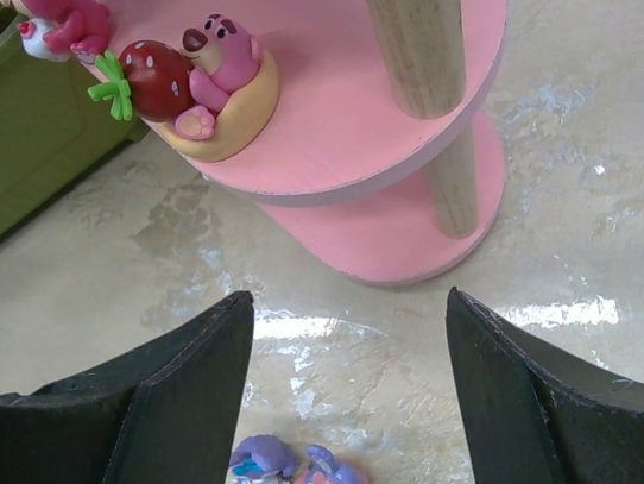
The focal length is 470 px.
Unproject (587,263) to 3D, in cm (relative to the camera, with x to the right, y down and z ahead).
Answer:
(19.4, 1.6, 32.8)

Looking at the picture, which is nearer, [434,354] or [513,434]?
[513,434]

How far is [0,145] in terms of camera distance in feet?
1.390

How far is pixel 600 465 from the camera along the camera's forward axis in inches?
2.19

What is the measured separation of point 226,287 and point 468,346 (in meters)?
0.330

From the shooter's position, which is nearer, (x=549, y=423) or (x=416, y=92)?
(x=549, y=423)

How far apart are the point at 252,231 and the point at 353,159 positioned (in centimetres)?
25.0

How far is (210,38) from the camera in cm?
19.2

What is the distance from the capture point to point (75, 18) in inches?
10.01

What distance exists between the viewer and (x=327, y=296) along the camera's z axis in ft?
1.274

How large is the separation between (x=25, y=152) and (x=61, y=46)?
228 mm

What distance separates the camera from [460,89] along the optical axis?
18.1 centimetres

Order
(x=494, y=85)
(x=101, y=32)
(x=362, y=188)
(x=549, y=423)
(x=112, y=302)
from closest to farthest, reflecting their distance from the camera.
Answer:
(x=549, y=423) < (x=362, y=188) < (x=101, y=32) < (x=494, y=85) < (x=112, y=302)

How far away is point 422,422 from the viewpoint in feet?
1.097

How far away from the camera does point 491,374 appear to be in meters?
0.099

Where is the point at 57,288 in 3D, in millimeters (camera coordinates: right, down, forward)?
(-268, 47, 489)

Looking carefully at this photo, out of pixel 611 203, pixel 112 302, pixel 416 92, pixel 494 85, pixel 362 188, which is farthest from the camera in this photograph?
pixel 112 302

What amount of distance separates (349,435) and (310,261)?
0.471 ft

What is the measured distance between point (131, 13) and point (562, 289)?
33.4cm

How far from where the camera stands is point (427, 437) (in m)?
0.330

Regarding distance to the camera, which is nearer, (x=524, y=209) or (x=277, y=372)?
(x=524, y=209)

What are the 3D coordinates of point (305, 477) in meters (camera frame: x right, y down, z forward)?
(-0.011, 0.161, 0.318)

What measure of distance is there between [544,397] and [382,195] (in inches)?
11.93
